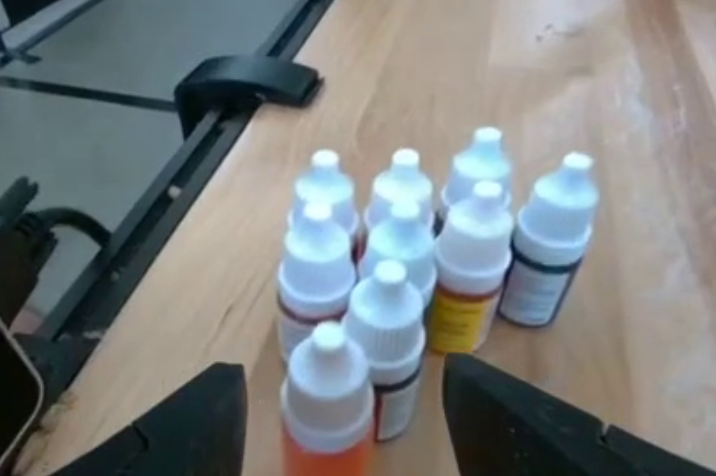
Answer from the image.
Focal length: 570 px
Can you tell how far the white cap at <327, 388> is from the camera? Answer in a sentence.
The camera sees the white cap at <327, 388> at a depth of 9.8 cm.

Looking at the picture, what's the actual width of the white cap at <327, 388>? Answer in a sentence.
The true width of the white cap at <327, 388> is 1.6 cm.

